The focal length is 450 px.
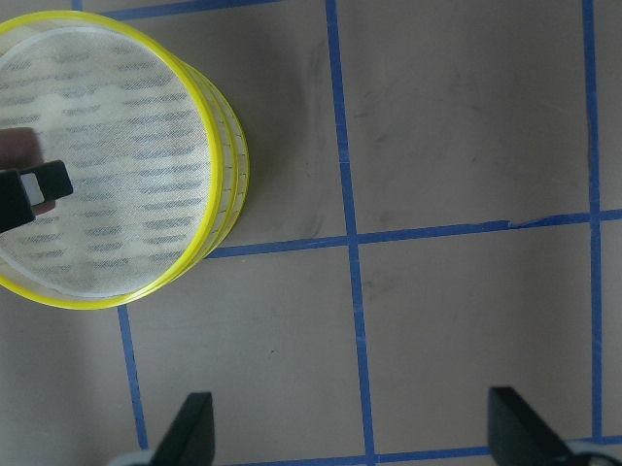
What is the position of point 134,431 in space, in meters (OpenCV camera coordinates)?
(-0.198, 0.219, 0.486)

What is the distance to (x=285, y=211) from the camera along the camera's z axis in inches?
17.66

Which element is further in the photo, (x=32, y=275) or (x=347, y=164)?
(x=347, y=164)

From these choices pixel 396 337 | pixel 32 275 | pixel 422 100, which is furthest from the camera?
pixel 396 337

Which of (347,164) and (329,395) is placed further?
(329,395)

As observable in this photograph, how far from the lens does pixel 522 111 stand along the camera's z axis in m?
0.428

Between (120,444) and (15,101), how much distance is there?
0.363 m

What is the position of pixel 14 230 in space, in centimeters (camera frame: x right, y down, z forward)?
(-25.1, 0.0, 37.0)

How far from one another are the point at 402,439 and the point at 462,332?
5.21 inches

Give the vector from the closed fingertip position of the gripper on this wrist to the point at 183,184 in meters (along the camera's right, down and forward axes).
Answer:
(-0.118, -0.096, 0.202)

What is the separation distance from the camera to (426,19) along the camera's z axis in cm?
42.0

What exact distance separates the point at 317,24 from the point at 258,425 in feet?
1.354

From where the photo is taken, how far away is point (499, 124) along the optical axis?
1.413 feet

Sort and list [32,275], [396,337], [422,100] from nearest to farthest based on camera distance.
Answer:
1. [32,275]
2. [422,100]
3. [396,337]

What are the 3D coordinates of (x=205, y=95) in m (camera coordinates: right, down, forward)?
(-0.082, -0.099, 0.329)

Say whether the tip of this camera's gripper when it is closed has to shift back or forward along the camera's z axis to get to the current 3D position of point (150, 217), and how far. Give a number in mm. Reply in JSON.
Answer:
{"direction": "forward", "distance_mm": 206}

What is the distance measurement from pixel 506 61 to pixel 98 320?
19.02 inches

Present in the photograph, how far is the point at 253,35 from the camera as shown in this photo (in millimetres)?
427

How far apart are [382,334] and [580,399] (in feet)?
0.716

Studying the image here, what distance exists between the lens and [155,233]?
14.47 inches

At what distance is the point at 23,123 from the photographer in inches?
14.09

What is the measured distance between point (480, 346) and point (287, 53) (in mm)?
350

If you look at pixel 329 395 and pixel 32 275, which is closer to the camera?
pixel 32 275

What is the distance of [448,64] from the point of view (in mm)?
425

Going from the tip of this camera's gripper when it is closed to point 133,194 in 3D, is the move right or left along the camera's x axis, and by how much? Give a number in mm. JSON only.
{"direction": "left", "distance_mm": 159}

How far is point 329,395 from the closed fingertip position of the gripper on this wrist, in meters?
0.334

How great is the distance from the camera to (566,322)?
45.5 cm
